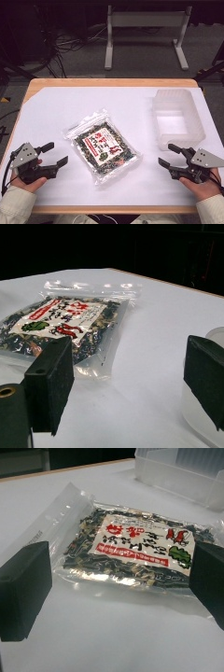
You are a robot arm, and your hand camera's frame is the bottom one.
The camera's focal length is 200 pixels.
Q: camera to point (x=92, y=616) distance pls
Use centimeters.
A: 17.4
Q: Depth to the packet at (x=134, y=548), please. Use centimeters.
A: 22.8
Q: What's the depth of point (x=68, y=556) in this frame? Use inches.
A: 8.4
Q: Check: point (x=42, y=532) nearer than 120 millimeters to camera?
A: No
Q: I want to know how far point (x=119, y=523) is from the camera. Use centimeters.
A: 27.2
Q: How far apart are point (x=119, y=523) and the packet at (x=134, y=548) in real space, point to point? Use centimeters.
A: 5.9
